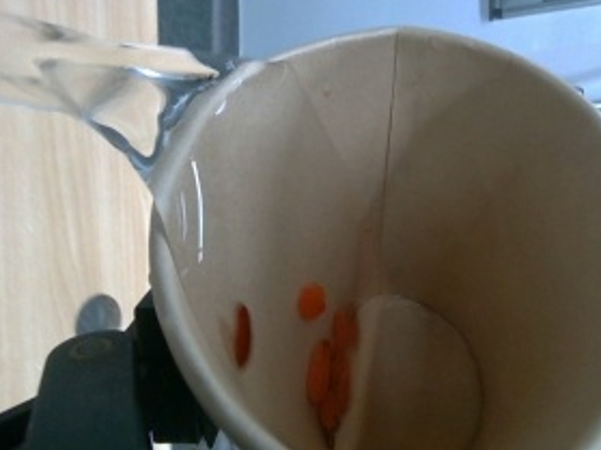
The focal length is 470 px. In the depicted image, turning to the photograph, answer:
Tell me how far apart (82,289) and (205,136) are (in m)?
0.371

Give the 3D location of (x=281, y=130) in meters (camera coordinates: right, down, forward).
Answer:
(-0.004, -0.021, 0.104)

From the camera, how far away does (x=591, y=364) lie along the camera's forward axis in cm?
7.1

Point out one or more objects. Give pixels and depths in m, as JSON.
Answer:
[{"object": "cup", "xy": [487, 235], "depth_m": 0.122}]

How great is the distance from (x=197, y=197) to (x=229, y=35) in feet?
5.674

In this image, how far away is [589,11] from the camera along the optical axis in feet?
3.945

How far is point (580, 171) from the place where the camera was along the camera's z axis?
0.083 metres

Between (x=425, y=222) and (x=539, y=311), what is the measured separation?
53 mm

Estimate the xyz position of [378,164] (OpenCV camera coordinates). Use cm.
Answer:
(2.2, -1.7, 13.2)

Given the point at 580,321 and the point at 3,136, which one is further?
the point at 3,136

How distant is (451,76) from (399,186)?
0.042m

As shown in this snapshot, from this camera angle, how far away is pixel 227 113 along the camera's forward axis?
0.089m

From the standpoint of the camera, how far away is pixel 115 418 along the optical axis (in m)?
0.056

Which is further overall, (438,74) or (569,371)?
(438,74)

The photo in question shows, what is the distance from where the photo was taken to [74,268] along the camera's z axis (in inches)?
15.86

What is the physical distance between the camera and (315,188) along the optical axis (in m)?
0.126

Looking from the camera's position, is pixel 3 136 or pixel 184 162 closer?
pixel 184 162

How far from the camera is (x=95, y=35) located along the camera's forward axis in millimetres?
428
